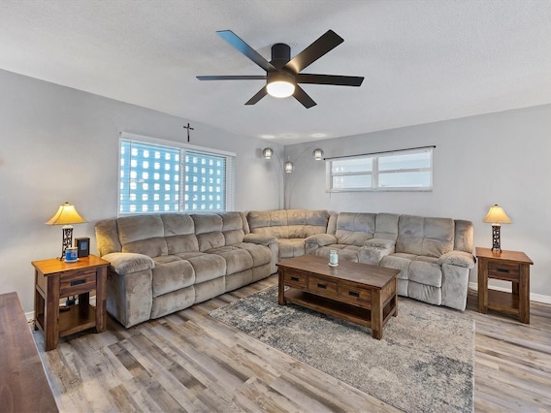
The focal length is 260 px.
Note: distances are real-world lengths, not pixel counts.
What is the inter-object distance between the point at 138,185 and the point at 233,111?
170 centimetres

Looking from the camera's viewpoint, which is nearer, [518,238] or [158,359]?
[158,359]

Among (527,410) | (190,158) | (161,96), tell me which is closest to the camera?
(527,410)

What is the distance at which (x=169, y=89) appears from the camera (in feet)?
9.86

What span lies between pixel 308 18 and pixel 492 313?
3.54 metres

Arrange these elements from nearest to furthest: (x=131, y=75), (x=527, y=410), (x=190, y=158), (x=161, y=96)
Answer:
1. (x=527, y=410)
2. (x=131, y=75)
3. (x=161, y=96)
4. (x=190, y=158)

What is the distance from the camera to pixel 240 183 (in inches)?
199

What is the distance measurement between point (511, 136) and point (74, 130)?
552 centimetres

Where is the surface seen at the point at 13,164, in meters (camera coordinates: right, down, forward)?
(-2.64, -0.43, 2.71)

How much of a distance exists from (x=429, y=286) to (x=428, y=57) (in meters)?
2.49

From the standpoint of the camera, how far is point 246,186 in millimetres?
5178

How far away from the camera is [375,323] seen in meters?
2.31

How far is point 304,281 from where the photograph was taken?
2.83 m

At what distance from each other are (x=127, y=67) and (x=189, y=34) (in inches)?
36.3

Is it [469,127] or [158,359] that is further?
[469,127]

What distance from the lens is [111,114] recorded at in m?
3.34

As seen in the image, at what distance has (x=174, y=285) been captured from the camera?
111 inches

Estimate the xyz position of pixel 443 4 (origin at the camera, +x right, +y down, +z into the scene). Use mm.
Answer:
(1080, -1293, 1592)

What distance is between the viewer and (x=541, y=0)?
1.53 m

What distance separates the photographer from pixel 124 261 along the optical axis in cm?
260

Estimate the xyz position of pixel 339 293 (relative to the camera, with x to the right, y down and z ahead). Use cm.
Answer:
(65, 88, 257)

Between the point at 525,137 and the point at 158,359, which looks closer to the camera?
the point at 158,359

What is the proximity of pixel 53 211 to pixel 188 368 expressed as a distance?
2368 mm
